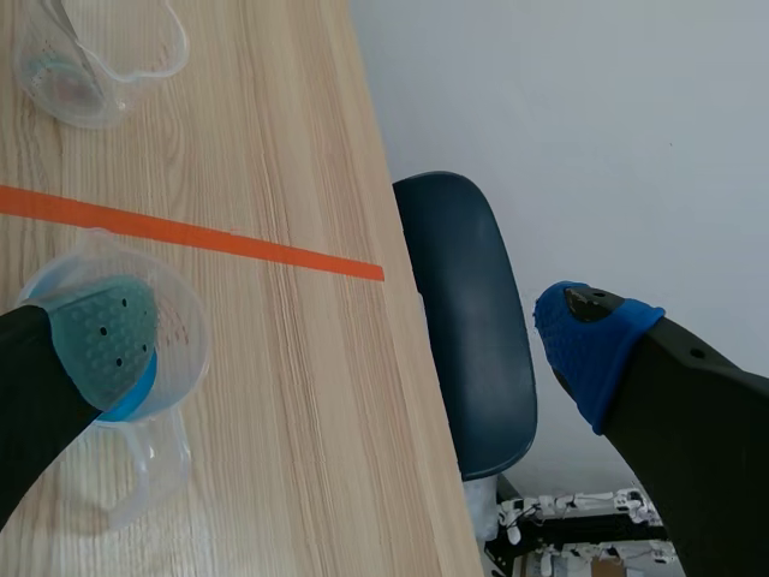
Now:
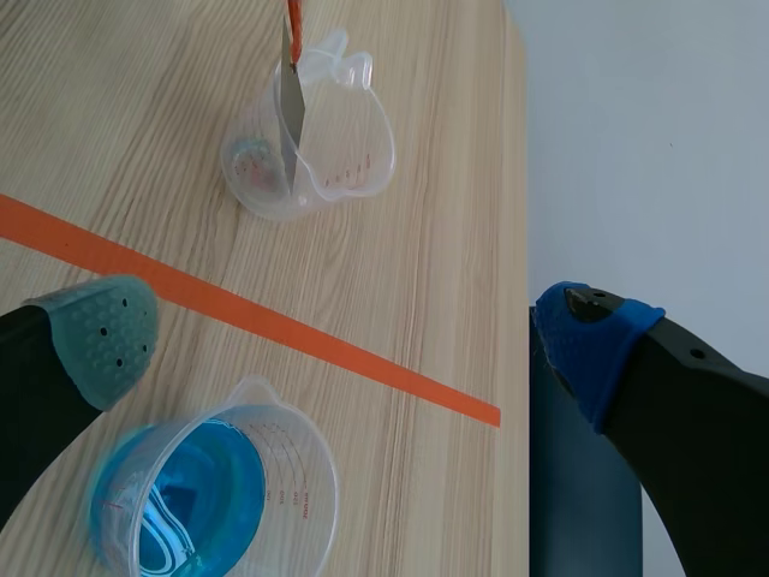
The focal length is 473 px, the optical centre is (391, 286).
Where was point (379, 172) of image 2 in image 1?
[175, 57]
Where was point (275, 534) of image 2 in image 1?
[168, 367]
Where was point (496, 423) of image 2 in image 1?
[380, 278]
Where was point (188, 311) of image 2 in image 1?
[34, 221]
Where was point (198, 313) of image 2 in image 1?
[45, 221]
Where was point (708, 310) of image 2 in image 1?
[566, 152]
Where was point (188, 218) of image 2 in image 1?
[3, 138]
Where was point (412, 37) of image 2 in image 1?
out of view
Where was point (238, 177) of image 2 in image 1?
[44, 94]
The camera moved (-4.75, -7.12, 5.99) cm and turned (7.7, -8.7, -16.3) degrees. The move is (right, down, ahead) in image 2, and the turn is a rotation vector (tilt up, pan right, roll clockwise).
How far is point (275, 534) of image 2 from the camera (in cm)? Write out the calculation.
Match in image 1: (168, 367)
Lens distortion: small
Corrected for the turn = (168, 367) rotated by (-7.7, 8.7, 16.3) degrees = (224, 372)
Disparity in y = 372 − 534 = -162 px
Pixels from centre = 372 − 286 = 86 px
Depth = (focal length × move down − pixels from centre × move ahead) ÷ disparity = (473 × (-7.12) − 86 × 5.99) ÷ (-162) = (-3367.76 − 515.14) ÷ (-162) = -3882.9 ÷ (-162) = 24.0 cm
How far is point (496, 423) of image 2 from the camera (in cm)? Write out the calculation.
Match in image 1: (380, 278)
Lens distortion: small
Corrected for the turn = (380, 278) rotated by (-7.7, 8.7, 16.3) degrees = (445, 349)
Disparity in y = 349 − 423 = -74 px
Pixels from centre = 349 − 286 = 63 px
Depth = (focal length × move down − pixels from centre × move ahead) ÷ disparity = (473 × (-7.12) − 63 × 5.99) ÷ (-74) = (-3367.76 − 377.37) ÷ (-74) = -3745.13 ÷ (-74) = 50.6 cm
